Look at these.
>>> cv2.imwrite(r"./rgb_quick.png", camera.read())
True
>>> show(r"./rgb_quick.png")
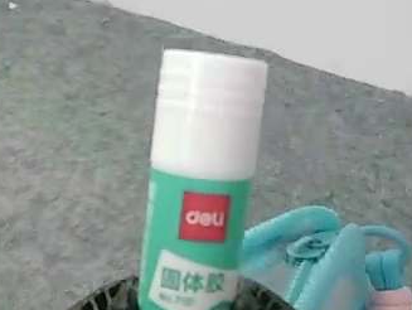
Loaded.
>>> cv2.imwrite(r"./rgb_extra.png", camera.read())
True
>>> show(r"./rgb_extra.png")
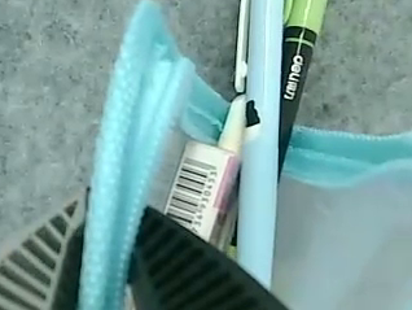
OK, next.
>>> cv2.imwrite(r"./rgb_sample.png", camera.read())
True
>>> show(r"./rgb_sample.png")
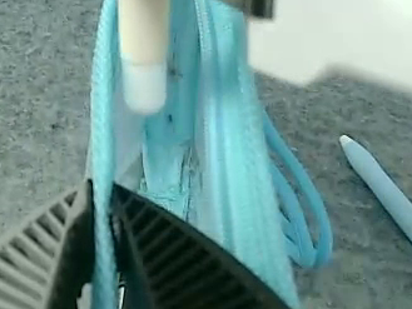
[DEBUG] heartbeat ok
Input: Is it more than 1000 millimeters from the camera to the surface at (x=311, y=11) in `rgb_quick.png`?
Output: No
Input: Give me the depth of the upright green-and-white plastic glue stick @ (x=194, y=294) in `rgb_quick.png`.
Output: 121 millimeters
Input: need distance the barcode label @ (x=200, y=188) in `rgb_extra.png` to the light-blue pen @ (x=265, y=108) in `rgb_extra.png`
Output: 28 millimeters
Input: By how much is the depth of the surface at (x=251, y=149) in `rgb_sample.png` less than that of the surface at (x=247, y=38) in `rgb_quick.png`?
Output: 501 millimeters
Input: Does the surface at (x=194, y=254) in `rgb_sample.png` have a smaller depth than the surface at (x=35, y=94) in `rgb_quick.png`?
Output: Yes
